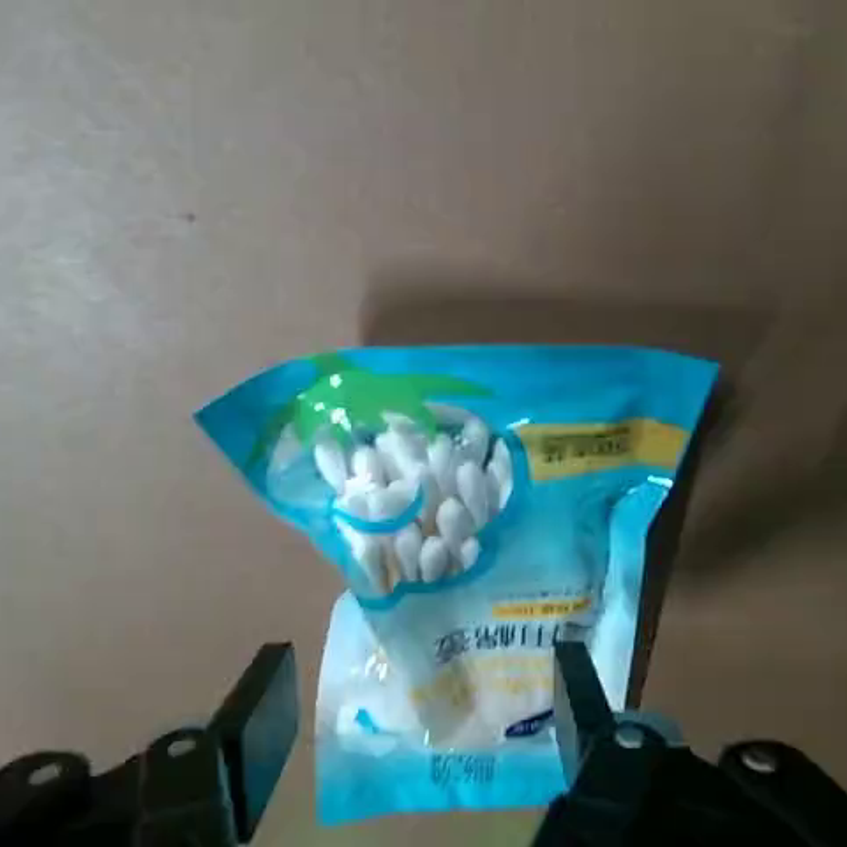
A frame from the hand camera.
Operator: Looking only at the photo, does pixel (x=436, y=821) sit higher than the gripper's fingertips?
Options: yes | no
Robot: no
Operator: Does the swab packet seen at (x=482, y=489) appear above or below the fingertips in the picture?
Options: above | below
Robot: above
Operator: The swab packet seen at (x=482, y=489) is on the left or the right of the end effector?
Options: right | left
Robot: right
